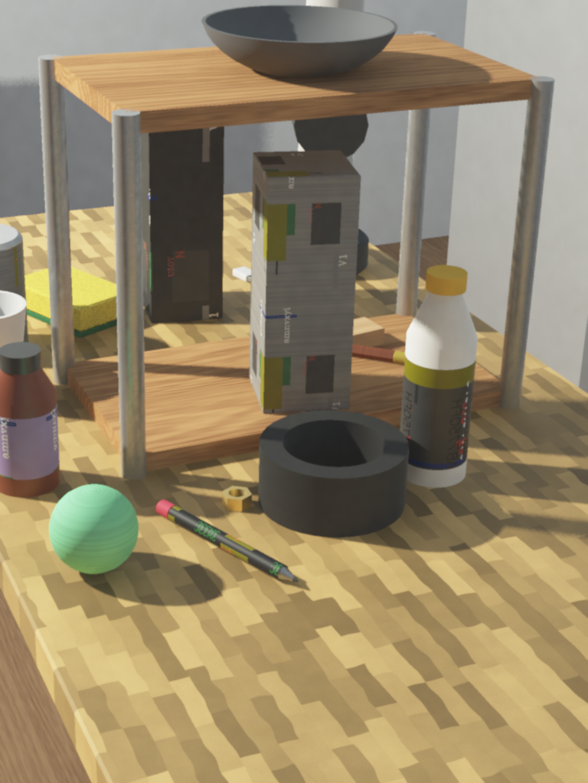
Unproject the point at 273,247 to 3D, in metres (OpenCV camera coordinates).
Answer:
(-0.016, -0.111, 1.106)

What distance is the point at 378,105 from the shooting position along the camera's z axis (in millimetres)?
1061

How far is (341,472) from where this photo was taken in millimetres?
1009

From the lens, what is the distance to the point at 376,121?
415.3 cm

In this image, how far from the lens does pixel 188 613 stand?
3.051ft

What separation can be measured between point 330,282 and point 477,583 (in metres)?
0.283

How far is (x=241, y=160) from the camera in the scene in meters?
4.013

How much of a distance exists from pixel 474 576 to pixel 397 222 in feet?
11.185

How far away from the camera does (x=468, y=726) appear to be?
0.834 meters

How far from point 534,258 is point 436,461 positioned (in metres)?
0.203

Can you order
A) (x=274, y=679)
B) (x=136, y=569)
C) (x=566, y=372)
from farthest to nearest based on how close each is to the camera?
(x=566, y=372)
(x=136, y=569)
(x=274, y=679)

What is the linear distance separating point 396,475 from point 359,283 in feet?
1.618

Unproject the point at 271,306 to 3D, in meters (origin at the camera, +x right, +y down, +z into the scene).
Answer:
(-0.018, -0.067, 1.126)

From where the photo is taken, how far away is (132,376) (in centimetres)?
105.4

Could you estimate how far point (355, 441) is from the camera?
108.8 centimetres

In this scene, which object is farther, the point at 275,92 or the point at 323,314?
the point at 323,314

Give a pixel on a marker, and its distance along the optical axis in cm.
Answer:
(225, 541), 99.5 cm

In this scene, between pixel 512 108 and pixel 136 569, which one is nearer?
pixel 136 569
